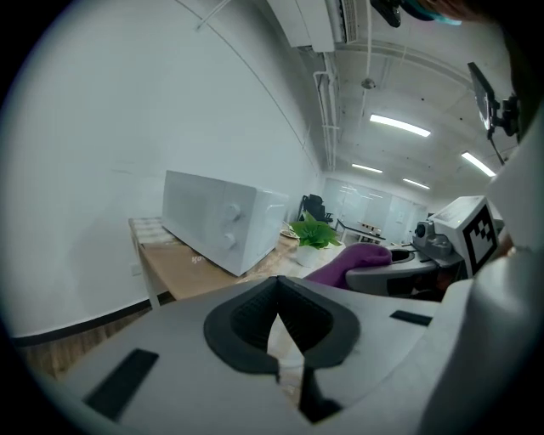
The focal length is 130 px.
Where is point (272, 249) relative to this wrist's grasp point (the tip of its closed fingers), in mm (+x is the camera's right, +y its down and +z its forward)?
(-12, 94, 429)

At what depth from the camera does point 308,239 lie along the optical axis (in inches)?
18.24

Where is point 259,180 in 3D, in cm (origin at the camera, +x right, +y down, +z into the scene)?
(-17.3, -44.2, 159.0)

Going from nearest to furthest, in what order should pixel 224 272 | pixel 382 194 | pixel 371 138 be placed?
pixel 224 272 → pixel 371 138 → pixel 382 194

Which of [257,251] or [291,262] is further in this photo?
[291,262]

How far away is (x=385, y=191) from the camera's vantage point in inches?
174.71

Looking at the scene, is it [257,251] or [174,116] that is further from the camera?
[174,116]

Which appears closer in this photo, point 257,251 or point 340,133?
point 257,251

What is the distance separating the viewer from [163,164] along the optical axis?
0.602 metres

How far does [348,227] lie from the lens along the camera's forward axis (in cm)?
210.3

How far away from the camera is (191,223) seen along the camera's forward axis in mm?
372

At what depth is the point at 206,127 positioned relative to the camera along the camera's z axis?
76.0cm

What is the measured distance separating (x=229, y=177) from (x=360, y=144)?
5.177 m

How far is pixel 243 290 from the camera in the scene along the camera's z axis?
7.9 centimetres

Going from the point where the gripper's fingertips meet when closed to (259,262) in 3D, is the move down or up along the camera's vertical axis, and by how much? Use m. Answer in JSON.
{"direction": "down", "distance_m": 0.117}

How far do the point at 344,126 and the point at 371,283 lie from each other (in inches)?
191.20

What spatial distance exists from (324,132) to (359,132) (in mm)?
1828

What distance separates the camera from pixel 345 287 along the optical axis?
0.425 feet

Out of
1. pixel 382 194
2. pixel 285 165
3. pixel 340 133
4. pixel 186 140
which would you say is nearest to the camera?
pixel 186 140

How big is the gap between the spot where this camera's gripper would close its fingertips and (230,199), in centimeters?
24.4

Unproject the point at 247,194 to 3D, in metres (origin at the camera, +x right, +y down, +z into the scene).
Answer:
(-0.058, -0.048, 0.287)

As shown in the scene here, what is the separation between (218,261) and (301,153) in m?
2.835

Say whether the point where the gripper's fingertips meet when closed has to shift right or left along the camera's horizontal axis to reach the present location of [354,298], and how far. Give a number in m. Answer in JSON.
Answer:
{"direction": "right", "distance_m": 0.038}

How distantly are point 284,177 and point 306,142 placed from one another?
1.291 m

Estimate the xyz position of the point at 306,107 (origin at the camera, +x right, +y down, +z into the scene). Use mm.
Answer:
(689, -2246, 2157)

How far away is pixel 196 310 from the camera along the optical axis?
2.02 inches

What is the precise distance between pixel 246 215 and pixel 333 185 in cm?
600.3
